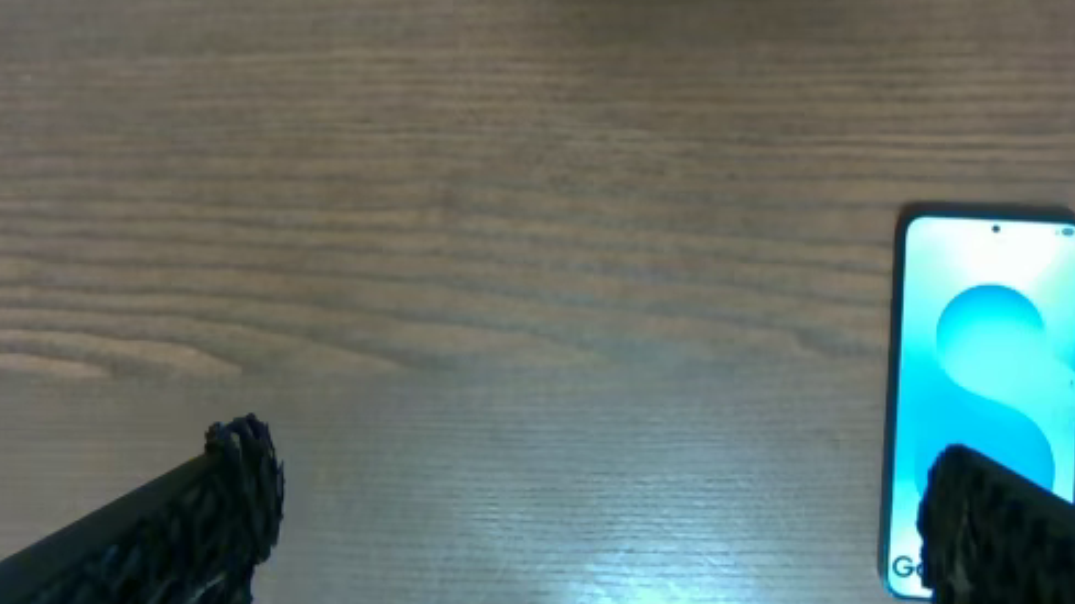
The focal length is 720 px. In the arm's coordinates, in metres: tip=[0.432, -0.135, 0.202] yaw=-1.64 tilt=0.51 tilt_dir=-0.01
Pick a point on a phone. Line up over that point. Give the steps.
Phone: at (985, 387)
Where the gripper would land: (610, 344)
Offset right in the picture ≈ 0.153 m
Offset up in the picture ≈ -0.014 m
Picture right, in the arm's axes = (cos(yaw), sin(yaw)) = (cos(-1.64), sin(-1.64)) = (-0.069, -0.998)
Picture up, in the arm's axes = (-sin(yaw), cos(yaw)) = (0.998, -0.069)
Move = offset right × picture right + offset up × picture up = 0.153 × (-0.069, -0.998) + (-0.014) × (0.998, -0.069) = (-0.025, -0.152) m
Goal = tip + move = (0.432, -0.135) + (-0.025, -0.152) = (0.407, -0.287) m
Distance to move = √((-0.025)² + (-0.152)²) = 0.154 m
Lined up before the move (within 0.02 m)? 0.154 ≥ 0.02, so no
